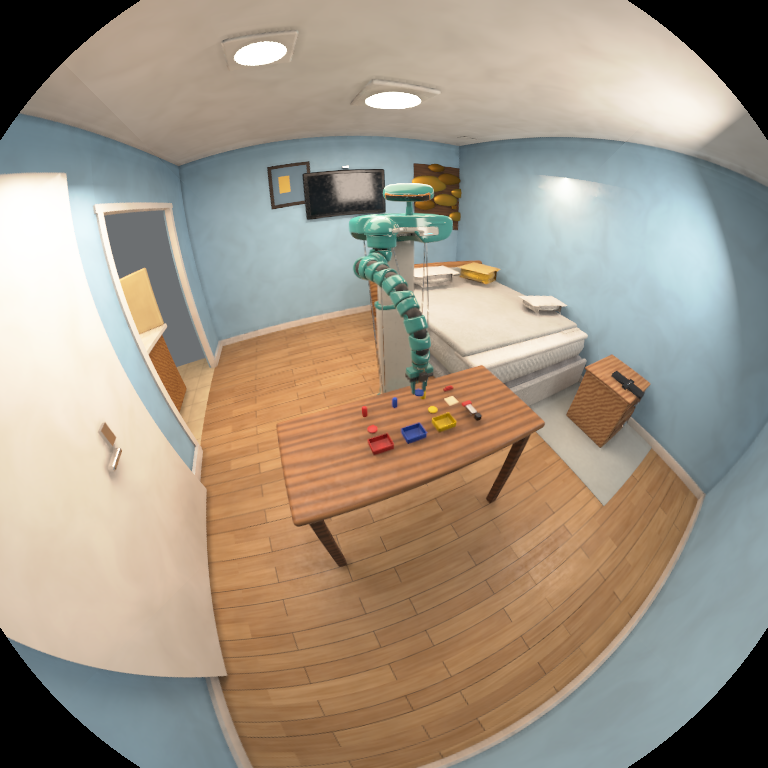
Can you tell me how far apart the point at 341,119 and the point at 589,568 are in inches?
172.72

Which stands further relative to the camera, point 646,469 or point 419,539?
point 646,469

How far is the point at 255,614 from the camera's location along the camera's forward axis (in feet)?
3.50

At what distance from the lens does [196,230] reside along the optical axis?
2.54 m

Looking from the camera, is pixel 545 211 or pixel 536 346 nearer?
pixel 536 346

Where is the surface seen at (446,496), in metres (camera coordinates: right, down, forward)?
(0.427, 0.769, 1.732)

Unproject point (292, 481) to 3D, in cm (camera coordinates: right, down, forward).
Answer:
(-35.4, 37.7, 97.5)

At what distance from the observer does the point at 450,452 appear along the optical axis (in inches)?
42.06

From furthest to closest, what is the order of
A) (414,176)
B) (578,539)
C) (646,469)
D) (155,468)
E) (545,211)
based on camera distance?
(414,176), (545,211), (646,469), (578,539), (155,468)

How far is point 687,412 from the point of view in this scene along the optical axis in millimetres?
1363

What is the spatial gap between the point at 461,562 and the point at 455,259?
4.38 metres

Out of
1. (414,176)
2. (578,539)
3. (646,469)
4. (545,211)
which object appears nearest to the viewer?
(578,539)

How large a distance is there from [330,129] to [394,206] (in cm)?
149.1

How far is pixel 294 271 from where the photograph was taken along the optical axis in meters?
3.44

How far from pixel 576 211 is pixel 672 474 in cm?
282.8

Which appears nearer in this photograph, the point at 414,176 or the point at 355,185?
the point at 355,185

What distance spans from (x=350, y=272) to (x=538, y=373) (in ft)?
9.47

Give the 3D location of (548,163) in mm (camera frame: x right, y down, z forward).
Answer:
(1831, -2455, 1949)

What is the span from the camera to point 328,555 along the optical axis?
1.42 m

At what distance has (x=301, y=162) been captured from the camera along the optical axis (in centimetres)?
256.3

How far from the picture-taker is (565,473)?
5.767 feet

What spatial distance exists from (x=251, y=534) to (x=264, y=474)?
19.95 inches

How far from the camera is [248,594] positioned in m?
1.16
